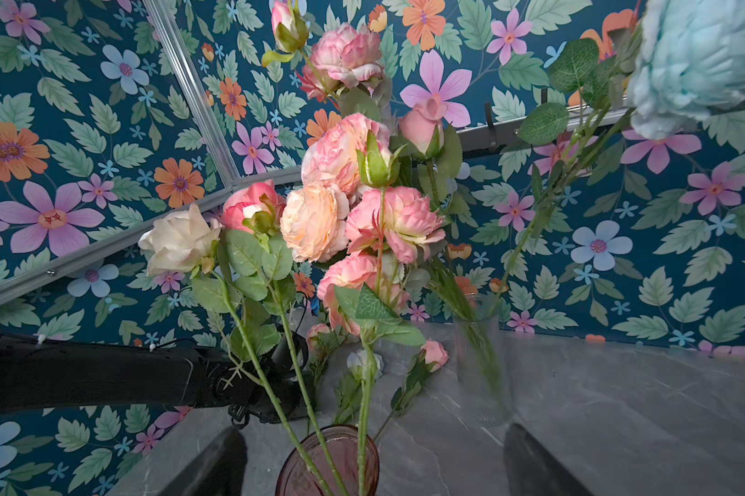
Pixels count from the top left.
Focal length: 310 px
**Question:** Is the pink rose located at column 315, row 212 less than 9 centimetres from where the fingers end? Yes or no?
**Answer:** no

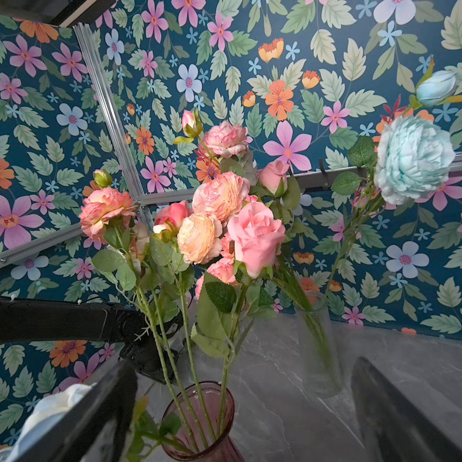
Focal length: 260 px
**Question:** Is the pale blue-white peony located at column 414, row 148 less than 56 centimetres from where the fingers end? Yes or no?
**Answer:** yes

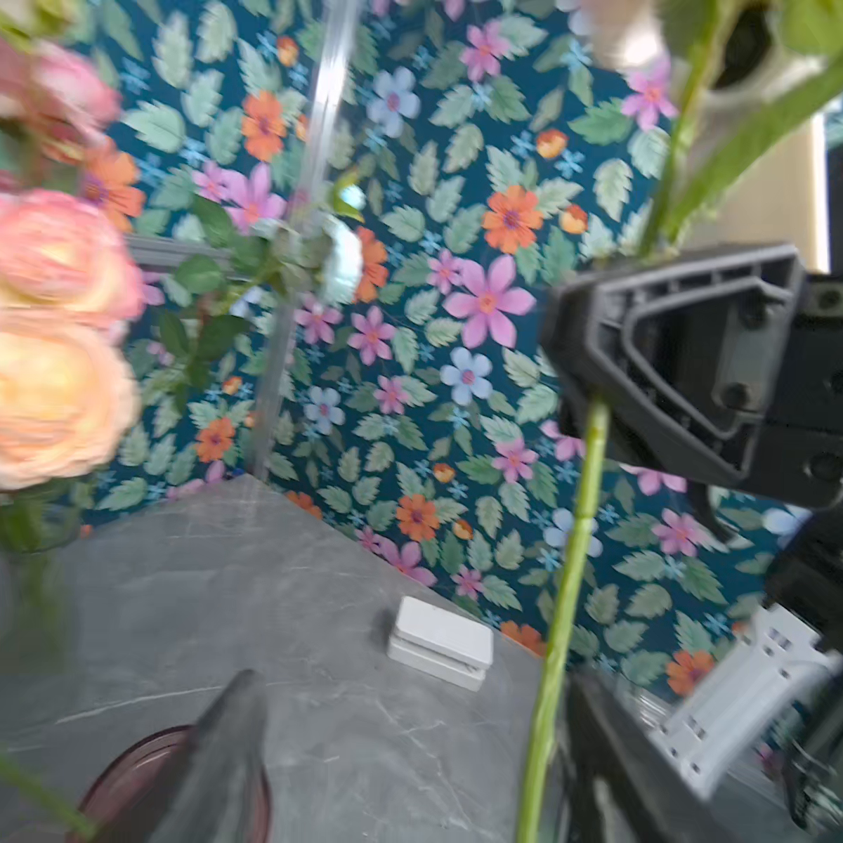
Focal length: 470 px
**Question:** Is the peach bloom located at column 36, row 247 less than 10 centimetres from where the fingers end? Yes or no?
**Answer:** no

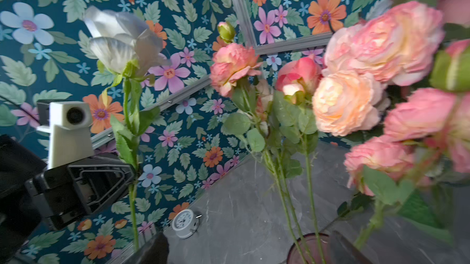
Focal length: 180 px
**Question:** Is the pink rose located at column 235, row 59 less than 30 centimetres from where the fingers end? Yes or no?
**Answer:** yes

